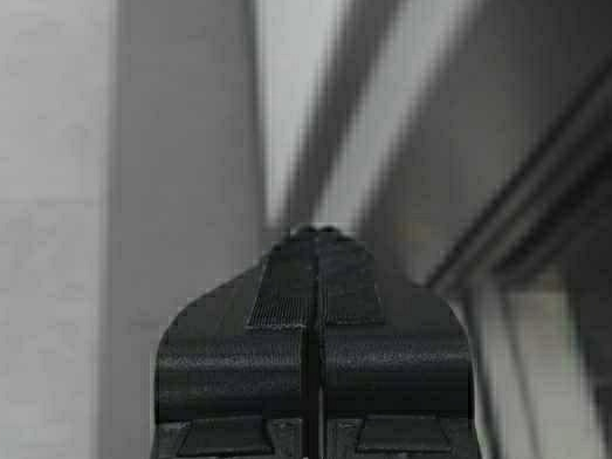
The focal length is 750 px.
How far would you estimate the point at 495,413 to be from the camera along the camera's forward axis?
0.781m

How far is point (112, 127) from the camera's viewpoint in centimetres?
95.4

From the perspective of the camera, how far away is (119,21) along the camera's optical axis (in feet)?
3.373

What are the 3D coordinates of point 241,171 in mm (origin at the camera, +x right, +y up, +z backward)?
(-81, 74, -959)

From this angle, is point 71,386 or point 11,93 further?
point 11,93

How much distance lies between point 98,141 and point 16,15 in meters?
0.223

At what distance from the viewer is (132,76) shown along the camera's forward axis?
0.993 metres

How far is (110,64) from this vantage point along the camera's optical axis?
3.268 feet

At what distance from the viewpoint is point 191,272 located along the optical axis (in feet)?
2.856

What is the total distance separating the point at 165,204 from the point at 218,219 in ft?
0.213

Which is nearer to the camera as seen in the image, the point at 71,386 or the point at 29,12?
the point at 71,386

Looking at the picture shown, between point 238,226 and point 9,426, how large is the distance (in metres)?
0.325

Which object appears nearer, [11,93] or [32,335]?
[32,335]

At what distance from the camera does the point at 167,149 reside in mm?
948

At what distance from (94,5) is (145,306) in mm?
451

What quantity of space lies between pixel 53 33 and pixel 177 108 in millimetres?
199

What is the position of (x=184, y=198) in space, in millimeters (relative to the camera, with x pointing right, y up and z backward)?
(-147, 38, -919)

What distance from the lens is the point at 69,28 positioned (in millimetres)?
1012

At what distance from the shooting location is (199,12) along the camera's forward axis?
105.5 cm

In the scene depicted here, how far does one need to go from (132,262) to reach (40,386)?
6.46 inches

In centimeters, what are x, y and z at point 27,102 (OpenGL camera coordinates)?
(-34.6, 15.9, -95.1)
